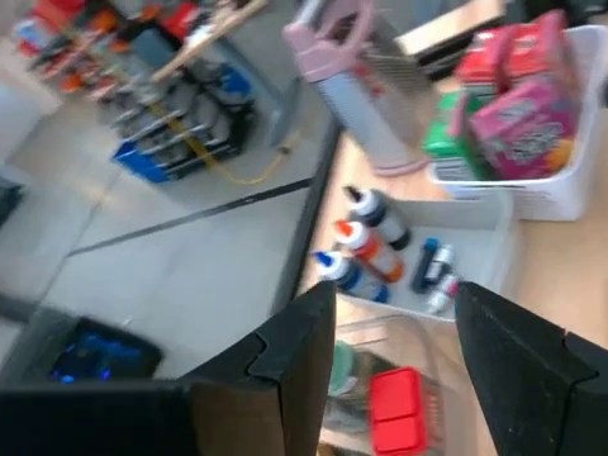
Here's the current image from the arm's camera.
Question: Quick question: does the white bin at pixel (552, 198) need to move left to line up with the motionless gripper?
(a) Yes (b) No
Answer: (a) Yes

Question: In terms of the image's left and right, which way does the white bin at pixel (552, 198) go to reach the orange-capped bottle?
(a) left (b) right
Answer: (a) left

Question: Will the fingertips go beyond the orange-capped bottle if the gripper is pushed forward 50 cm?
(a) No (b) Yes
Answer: (b) Yes

